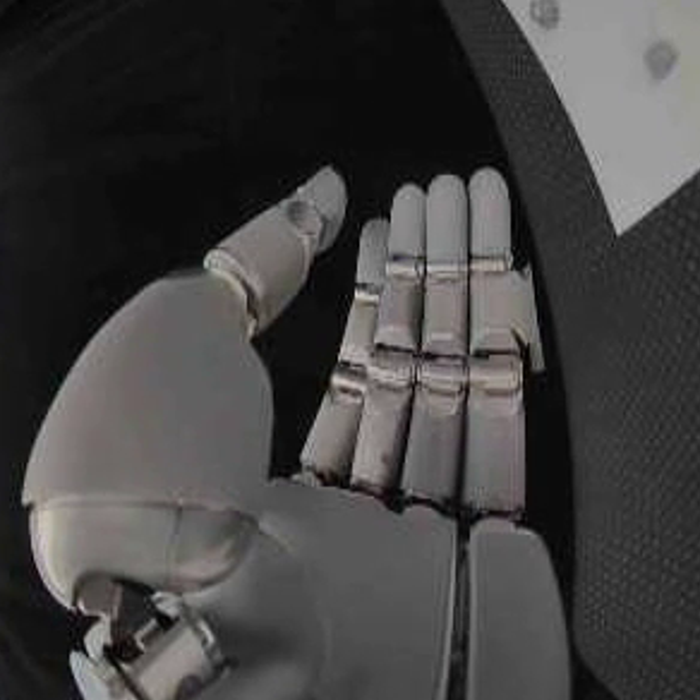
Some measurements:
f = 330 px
1. Pixel (x=195, y=15) is how far from the camera? In millimeters, please. Roughly is fine. Number only.
677
2. Pixel (x=209, y=32) from pixel (x=221, y=214), distance? In millimeters, please. Roughly is fine. Number only.
488
3. From the camera, how far is pixel (x=20, y=358)? In millimeters, please. Roughly is fine. Number only.
588
4. What distance is pixel (x=80, y=118) from the camera at? In millimeters, please. Roughly is fine. Number only.
644
